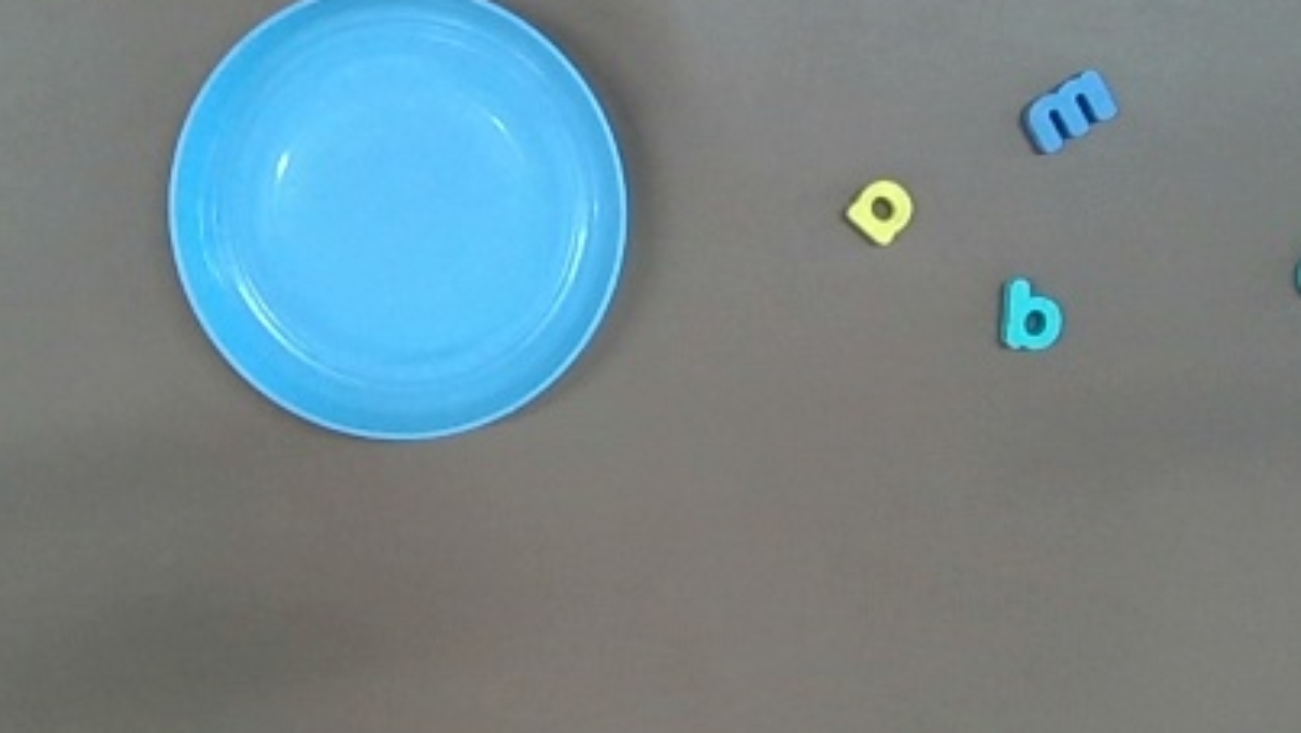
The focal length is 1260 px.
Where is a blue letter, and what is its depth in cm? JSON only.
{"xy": [1060, 117], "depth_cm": 55.6}
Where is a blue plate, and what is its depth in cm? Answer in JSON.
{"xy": [398, 175], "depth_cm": 55.8}
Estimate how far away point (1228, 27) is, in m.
0.554
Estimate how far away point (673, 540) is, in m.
0.588
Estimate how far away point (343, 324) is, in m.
0.567
